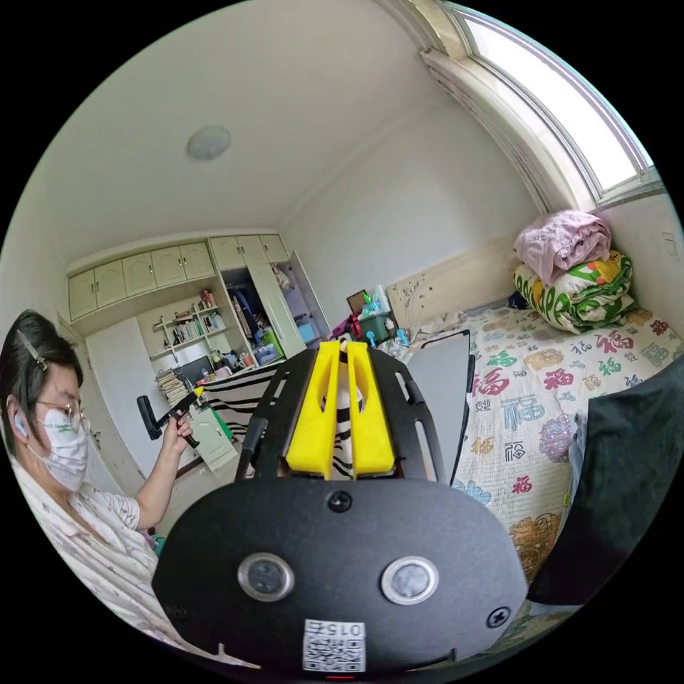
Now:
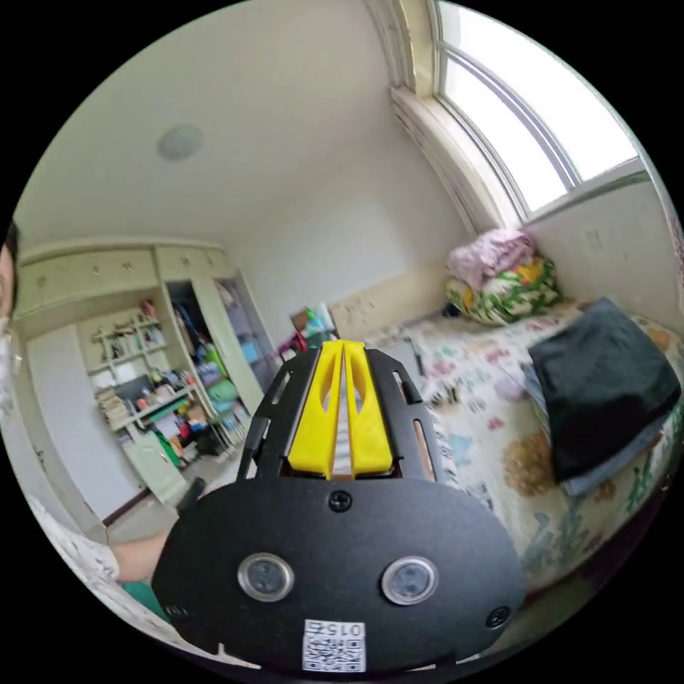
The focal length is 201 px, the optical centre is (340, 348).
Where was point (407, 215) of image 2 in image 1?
[468, 189]
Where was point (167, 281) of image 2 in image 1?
[223, 270]
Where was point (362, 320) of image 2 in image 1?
[420, 304]
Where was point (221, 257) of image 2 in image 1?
[277, 242]
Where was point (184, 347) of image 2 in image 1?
[241, 330]
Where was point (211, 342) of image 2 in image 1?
[269, 324]
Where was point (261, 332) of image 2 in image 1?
[319, 313]
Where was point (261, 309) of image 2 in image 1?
[318, 291]
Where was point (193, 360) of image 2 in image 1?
[250, 342]
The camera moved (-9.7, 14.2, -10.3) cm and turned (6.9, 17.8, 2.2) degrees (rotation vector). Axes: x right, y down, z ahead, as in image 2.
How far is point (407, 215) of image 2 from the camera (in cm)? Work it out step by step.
Match in image 1: (468, 189)
Lens distortion: too large to triangulate
Depth ≈ 247.5 cm
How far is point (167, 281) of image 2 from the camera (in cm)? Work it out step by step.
Match in image 1: (223, 270)
Lens distortion: too large to triangulate
Depth ≈ 239.9 cm
